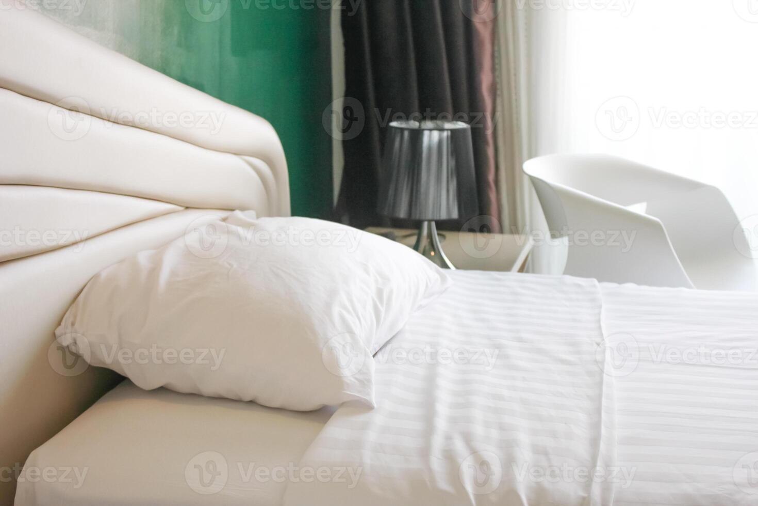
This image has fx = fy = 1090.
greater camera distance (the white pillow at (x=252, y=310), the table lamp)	table lamp
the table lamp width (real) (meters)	0.22
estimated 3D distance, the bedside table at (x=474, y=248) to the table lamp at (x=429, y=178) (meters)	0.25
